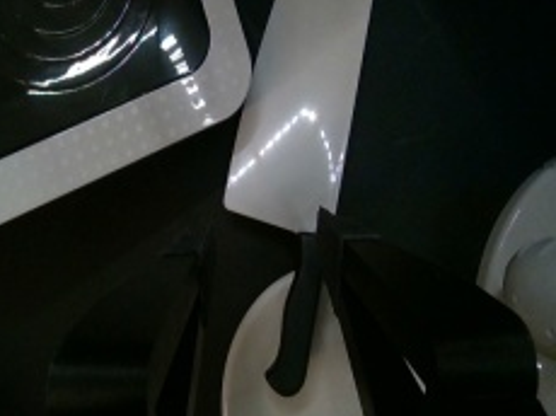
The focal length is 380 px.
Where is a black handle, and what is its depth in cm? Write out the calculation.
Position in the image: (308, 318)
Edge pixels: (287, 309), (315, 316)
Size in the image = sqrt((315 - 287)**2 + (316 - 309)**2) = 29 px
Real size ~ 1.3 cm
Depth = focal length * real size / size in the image = 380 * 1.3 / 29 = 17.0 cm
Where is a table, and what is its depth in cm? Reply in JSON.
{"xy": [455, 100], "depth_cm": 17.9}
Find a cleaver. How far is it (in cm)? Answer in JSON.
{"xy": [300, 85], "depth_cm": 18.6}
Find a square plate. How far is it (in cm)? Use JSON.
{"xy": [109, 134], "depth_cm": 16.6}
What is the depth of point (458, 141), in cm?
17.7
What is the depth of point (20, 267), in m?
0.193
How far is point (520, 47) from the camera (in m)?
0.178
